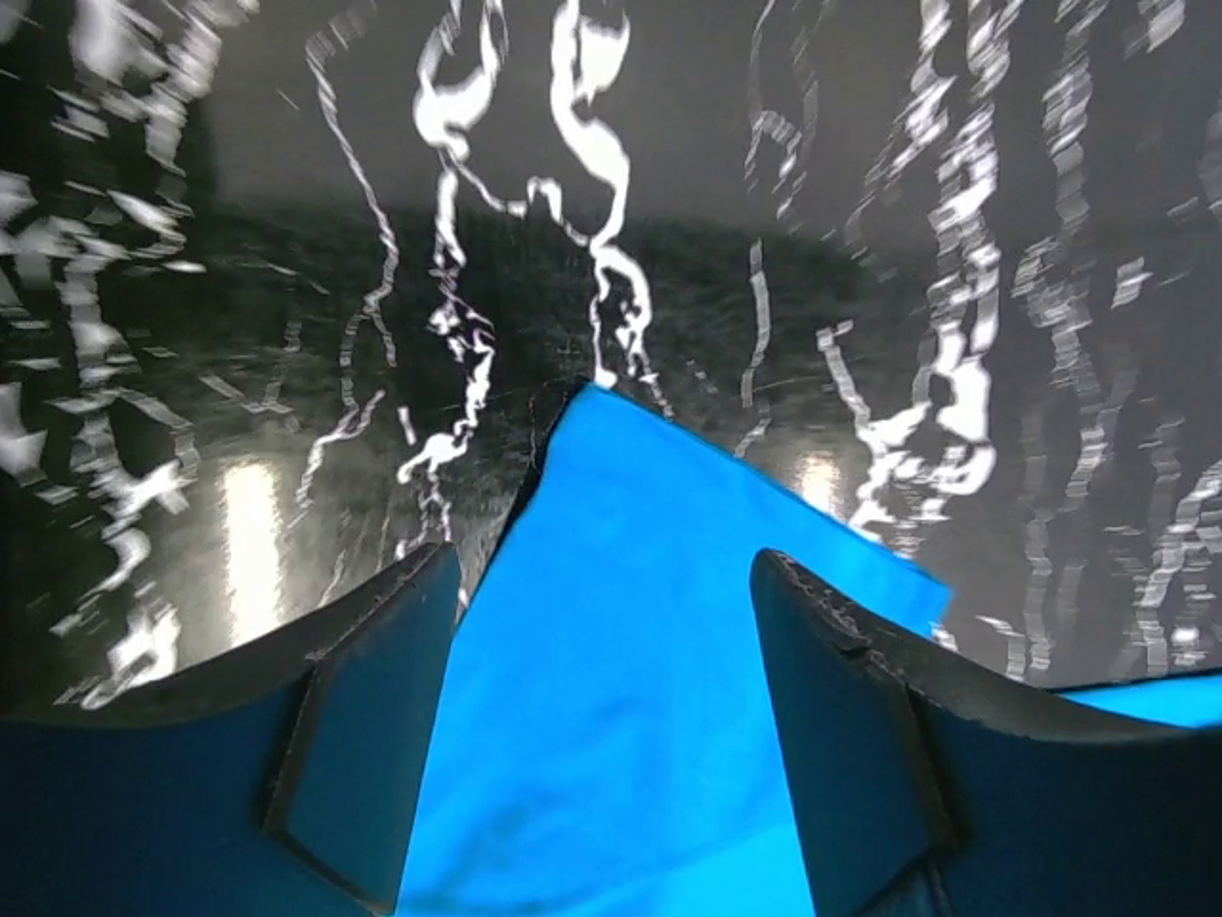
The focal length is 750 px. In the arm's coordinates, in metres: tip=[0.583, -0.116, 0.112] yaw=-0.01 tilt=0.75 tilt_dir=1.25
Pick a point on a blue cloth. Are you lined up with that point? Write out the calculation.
Blue cloth: pixel (604, 774)
Spot straight below the gripper: (524, 480)
Error right in the image: about 0.027 m
Error up in the image: about -0.106 m
Image right, in the arm's axes = (cos(yaw), sin(yaw)) = (cos(-0.01), sin(-0.01)) = (1.000, -0.010)
Image up, in the arm's axes = (-sin(yaw), cos(yaw)) = (0.010, 1.000)
Move = error right * image right + error up * image up = 0.027 * (1.000, -0.010) + (-0.106) * (0.010, 1.000) = (0.026, -0.106) m
Target = tip + move = (0.583, -0.116) + (0.026, -0.106) = (0.609, -0.222) m
Length of the move = sqrt(0.026^2 + (-0.106)^2) = 0.109 m
Lined up (within 0.02 m)? 0.109 >= 0.02, so no
